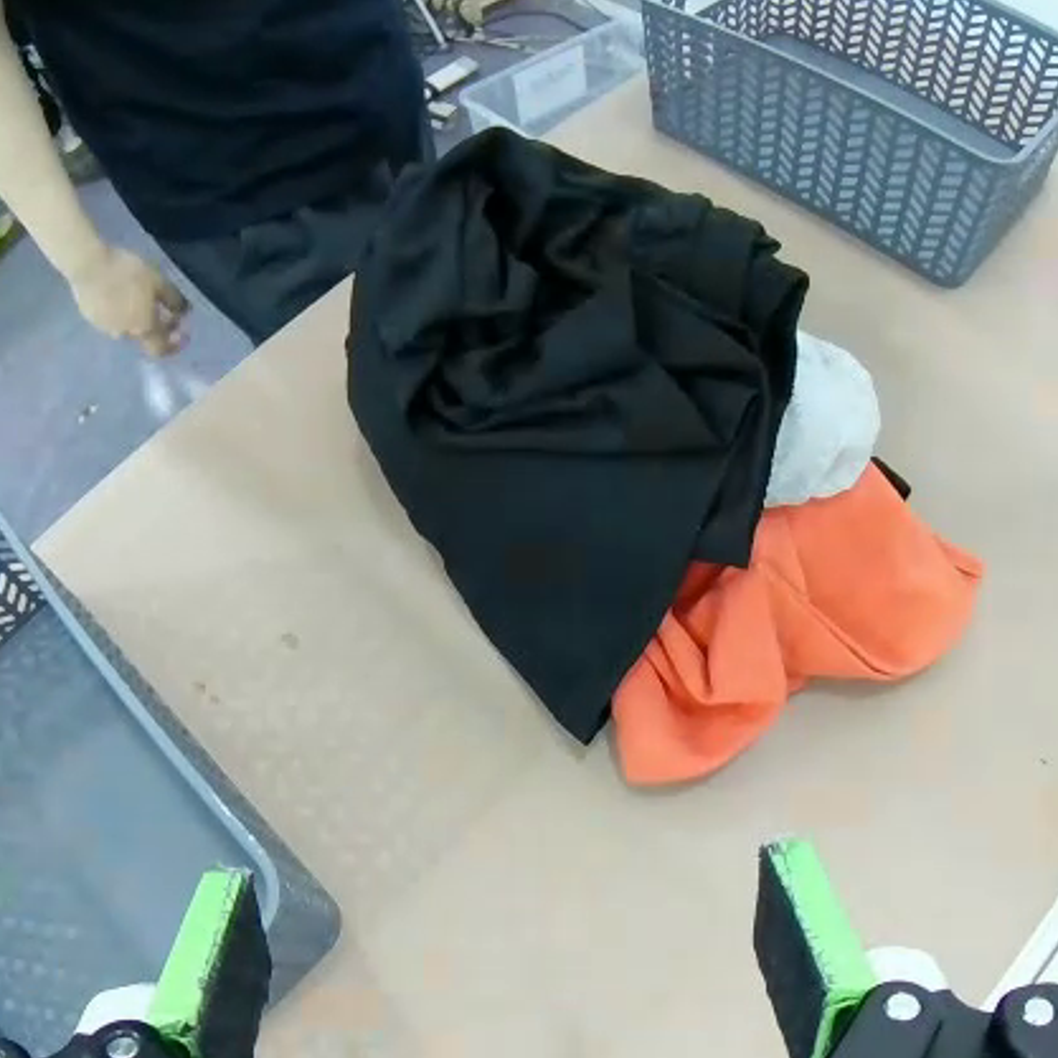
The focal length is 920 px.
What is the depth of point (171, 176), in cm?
69.4
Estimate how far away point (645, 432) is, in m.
0.371
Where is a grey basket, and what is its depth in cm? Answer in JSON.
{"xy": [846, 52], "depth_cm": 67.4}
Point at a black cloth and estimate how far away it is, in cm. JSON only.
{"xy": [574, 348], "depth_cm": 37.6}
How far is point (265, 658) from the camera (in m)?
0.503
